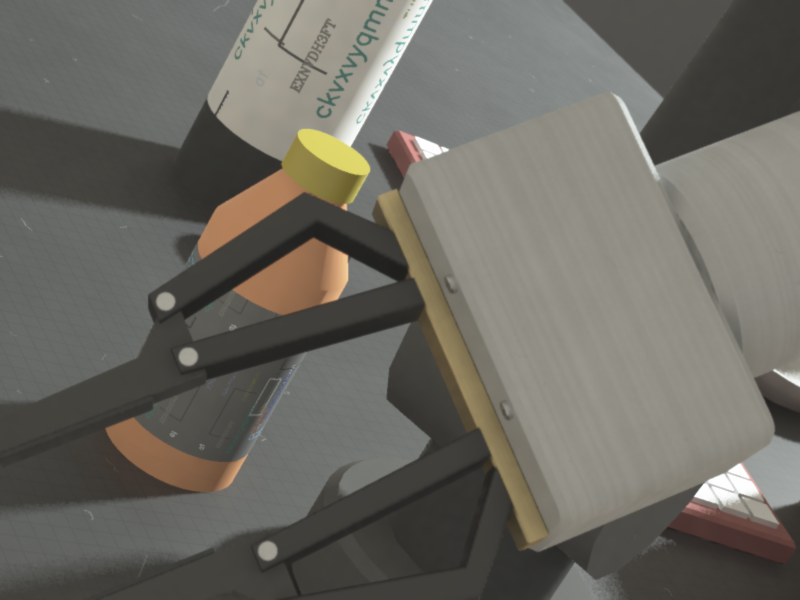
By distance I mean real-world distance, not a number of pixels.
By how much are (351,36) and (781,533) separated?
0.321 metres

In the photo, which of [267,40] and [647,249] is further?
[267,40]

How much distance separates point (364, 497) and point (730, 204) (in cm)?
11.6

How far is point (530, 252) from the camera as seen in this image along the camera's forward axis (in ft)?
1.618

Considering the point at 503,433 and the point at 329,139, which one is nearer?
the point at 503,433

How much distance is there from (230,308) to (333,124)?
0.278 meters

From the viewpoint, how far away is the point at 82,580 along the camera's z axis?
687 mm

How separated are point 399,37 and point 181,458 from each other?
30.6 centimetres

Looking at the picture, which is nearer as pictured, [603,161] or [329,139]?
[603,161]

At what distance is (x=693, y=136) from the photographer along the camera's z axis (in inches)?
27.06

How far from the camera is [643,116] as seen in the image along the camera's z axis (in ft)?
5.288

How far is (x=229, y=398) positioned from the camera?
754mm

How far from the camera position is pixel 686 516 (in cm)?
95.9

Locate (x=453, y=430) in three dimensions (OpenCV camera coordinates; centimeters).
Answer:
(1.9, 4.6, 71.9)

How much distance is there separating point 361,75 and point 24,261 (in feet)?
0.694

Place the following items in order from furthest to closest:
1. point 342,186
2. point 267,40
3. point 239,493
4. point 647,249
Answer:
point 267,40
point 239,493
point 342,186
point 647,249

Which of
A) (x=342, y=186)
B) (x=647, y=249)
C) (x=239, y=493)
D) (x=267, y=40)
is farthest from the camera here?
(x=267, y=40)

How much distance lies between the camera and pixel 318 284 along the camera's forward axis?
0.740 metres

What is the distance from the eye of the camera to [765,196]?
50.1 cm

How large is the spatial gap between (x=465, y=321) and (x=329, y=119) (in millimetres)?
511

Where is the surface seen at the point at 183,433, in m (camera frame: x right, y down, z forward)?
(-0.081, 0.050, 0.759)

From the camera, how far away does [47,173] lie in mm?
952

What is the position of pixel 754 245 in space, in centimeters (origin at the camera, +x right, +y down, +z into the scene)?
(8.7, -1.3, 49.7)
